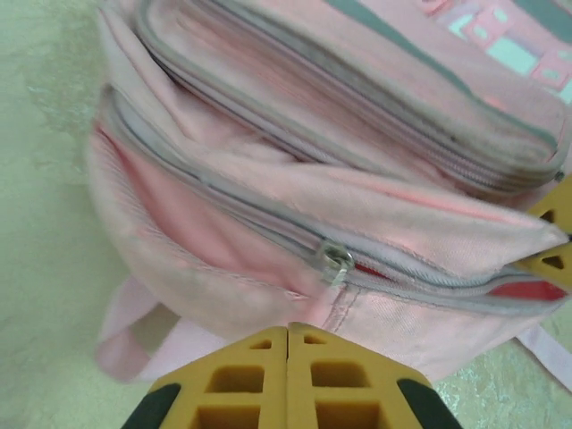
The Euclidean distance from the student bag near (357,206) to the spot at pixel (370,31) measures 9.3 centimetres.
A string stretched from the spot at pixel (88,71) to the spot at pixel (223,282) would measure 19.7 centimetres.
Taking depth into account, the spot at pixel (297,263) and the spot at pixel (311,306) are 1.7 centimetres apart.
